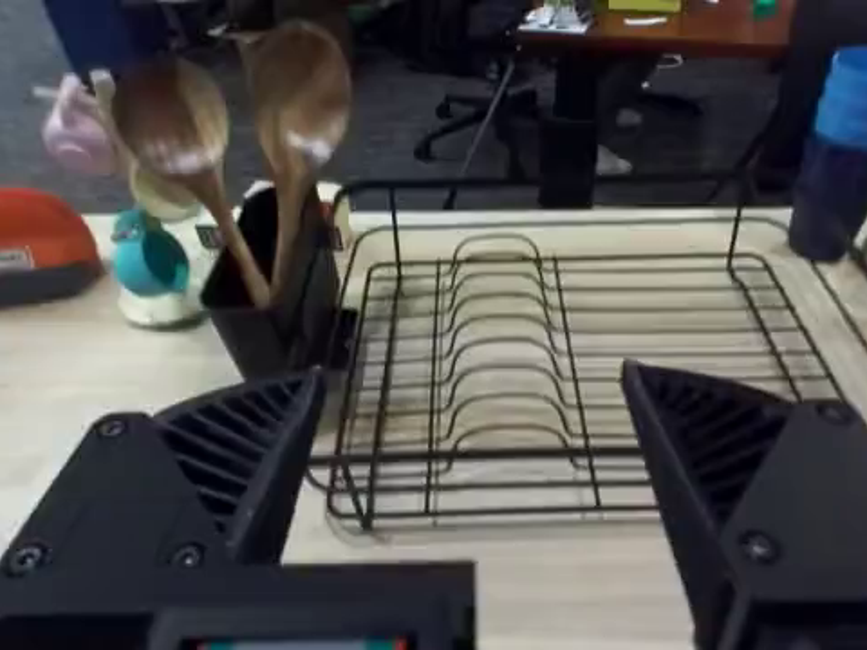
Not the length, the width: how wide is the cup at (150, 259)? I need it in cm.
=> 5.8cm
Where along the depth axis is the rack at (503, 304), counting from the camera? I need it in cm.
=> 60.3cm
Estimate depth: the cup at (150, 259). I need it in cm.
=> 54.5cm
